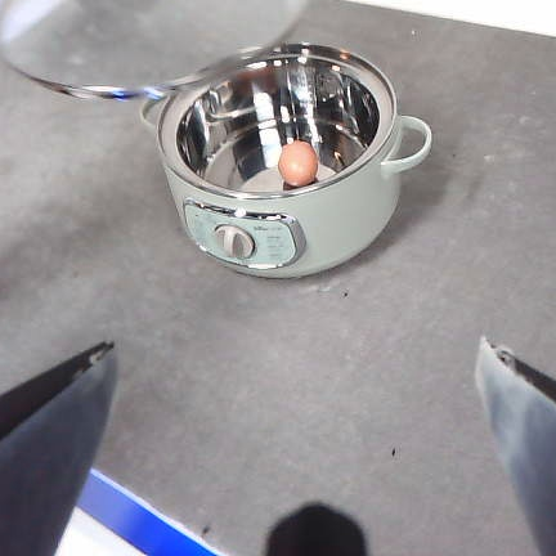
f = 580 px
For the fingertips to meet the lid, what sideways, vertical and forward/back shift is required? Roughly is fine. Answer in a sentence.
15 centimetres to the left, 6 centimetres up and 37 centimetres forward to get there.
